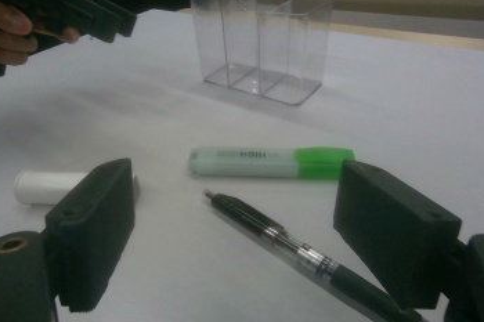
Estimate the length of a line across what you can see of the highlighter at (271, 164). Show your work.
True size ≈ 2.1 cm
Edge pixels: (271, 148), (271, 176)
Apparent size = 176 - 148 = 28 px
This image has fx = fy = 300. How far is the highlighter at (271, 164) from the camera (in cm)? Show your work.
Distance = focal length · true size / apparent size = 300 · 2.1 / 28 = 22.5 cm
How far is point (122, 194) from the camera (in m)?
0.087
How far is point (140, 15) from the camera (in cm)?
62.7
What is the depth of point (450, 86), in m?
0.291
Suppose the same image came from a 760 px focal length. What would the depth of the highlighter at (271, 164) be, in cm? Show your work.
Distance = focal length · true size / apparent size = 760 · 2.1 / 28 = 57.0 cm
